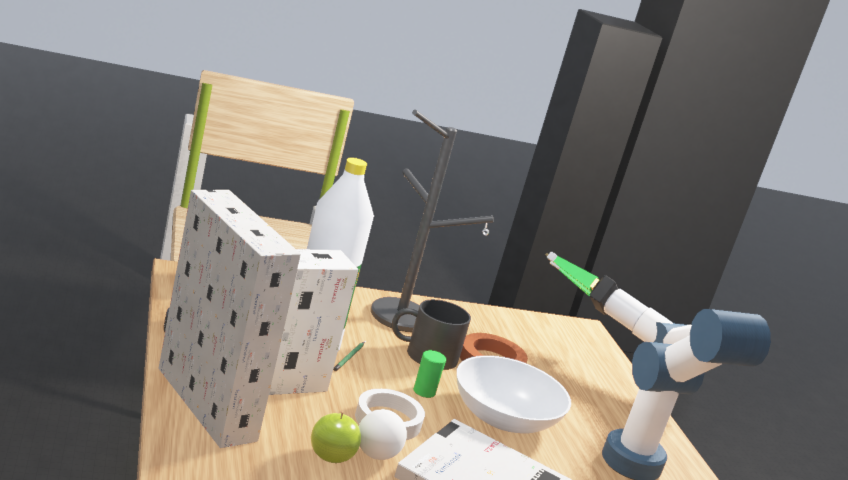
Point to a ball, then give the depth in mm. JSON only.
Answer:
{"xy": [382, 434], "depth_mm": 1358}

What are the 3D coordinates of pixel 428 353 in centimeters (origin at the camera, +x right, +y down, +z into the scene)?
(0.7, 17.4, 157.7)

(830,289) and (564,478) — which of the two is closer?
(564,478)

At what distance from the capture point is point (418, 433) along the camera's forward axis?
147.8 centimetres

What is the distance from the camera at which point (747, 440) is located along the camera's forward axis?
3459mm

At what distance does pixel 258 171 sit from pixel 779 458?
2.534m

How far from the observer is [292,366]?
4.828ft

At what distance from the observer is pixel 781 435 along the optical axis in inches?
140.10

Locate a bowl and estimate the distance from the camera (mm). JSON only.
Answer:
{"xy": [511, 394], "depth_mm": 1638}

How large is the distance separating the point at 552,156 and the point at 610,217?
326 mm

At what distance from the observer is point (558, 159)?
11.275 ft

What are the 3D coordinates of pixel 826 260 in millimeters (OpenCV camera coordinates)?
(2219, 113, 5685)

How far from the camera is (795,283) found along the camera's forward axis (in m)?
5.166

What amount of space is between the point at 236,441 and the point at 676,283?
8.919 ft

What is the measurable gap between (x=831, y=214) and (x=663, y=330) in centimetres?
546.2

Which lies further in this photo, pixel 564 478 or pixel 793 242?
pixel 793 242

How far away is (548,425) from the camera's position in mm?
1515

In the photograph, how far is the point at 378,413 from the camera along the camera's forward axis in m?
1.379

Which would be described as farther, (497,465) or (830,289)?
(830,289)
